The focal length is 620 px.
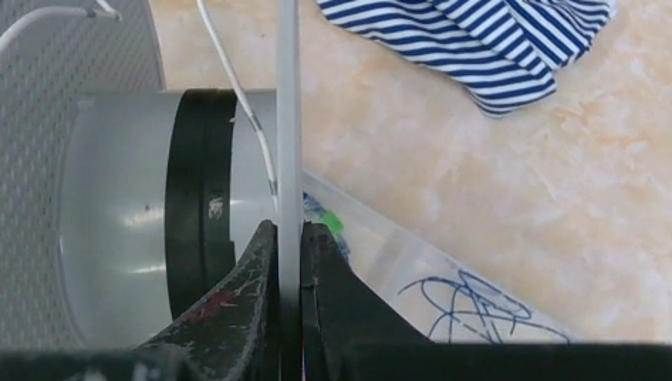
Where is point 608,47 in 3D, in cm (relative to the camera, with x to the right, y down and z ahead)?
(22.0, -11.6, 49.5)

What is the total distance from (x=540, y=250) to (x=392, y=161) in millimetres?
127

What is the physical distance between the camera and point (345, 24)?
46.1cm

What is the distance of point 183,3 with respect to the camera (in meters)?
0.461

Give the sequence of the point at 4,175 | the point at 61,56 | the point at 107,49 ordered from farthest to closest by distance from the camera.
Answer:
the point at 107,49, the point at 61,56, the point at 4,175

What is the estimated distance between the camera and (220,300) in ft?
0.310

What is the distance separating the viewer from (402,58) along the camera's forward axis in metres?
0.473

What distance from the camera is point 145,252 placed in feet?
0.517

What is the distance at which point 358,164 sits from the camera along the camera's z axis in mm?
456

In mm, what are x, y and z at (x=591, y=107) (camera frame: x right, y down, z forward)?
(201, -66, 485)

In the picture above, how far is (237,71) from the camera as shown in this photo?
0.457 metres

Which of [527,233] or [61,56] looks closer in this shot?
[61,56]

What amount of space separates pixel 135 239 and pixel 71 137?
3.2cm

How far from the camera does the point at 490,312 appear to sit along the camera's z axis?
17.64 inches

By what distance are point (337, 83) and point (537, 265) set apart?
0.200m

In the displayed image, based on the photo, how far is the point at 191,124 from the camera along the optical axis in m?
0.165

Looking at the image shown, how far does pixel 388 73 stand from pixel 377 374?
448mm

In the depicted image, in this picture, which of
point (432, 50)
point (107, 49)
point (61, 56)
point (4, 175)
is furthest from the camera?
point (432, 50)

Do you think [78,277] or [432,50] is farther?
[432,50]

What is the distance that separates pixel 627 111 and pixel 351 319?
0.467 m

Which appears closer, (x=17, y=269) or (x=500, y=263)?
(x=17, y=269)

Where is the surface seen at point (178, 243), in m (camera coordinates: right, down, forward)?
(-0.041, 0.014, 0.158)

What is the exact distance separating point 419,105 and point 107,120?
333 millimetres
